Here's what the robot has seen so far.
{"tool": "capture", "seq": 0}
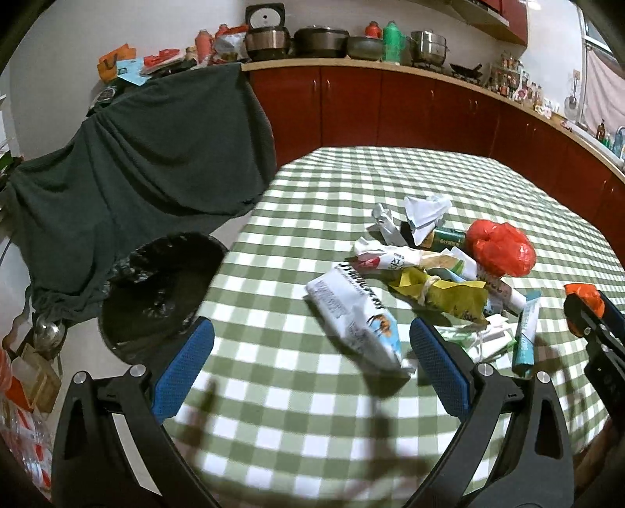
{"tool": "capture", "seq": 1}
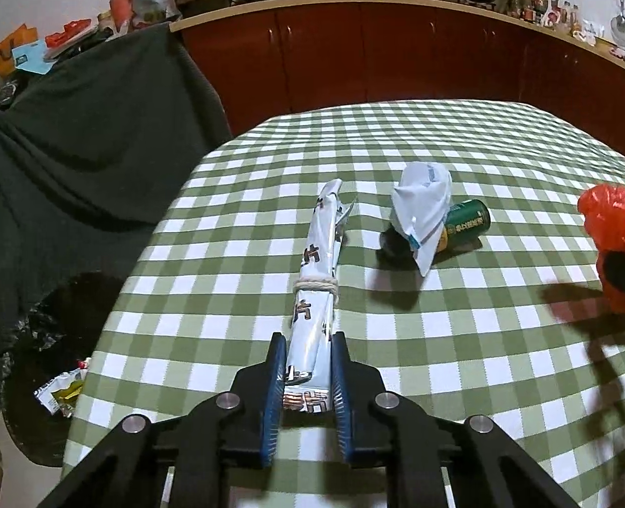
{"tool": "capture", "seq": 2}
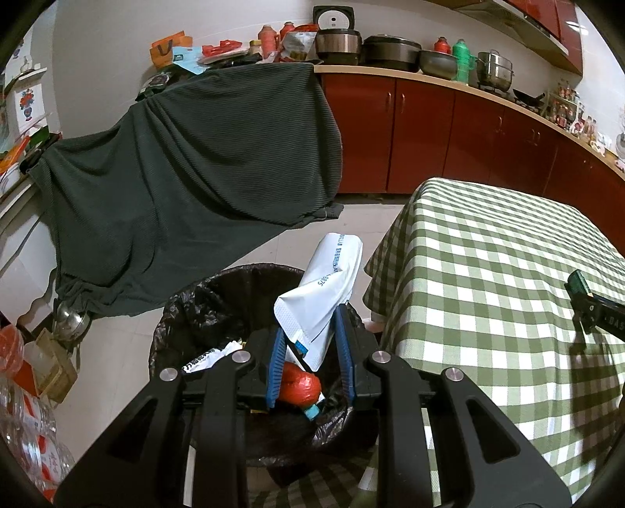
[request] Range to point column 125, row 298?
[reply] roughly 86.9 centimetres
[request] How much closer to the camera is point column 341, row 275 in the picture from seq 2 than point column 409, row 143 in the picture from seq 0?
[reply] 118.0 centimetres
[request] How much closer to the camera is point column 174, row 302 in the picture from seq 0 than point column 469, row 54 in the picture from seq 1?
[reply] 76.6 centimetres
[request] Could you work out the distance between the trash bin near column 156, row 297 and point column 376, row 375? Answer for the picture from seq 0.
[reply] roughly 37.7 centimetres
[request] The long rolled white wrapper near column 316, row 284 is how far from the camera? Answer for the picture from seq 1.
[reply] roughly 13.1 centimetres
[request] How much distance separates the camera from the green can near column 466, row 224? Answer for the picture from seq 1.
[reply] roughly 15.9 centimetres
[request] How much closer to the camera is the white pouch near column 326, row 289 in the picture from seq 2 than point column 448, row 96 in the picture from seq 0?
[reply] 98.5 centimetres
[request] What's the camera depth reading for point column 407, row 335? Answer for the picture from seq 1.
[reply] roughly 13.8 centimetres
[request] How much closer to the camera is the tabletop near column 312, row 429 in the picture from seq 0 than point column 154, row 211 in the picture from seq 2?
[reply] 92.3 centimetres
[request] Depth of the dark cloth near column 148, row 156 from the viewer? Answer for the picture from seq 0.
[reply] roughly 99.4 centimetres
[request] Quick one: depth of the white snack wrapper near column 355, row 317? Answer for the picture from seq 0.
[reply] roughly 14.4 centimetres
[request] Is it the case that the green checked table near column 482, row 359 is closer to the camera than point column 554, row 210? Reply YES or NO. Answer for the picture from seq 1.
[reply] YES
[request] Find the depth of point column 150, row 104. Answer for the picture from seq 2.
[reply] roughly 87.2 centimetres
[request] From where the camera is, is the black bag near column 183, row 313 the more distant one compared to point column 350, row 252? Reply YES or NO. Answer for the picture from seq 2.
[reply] YES
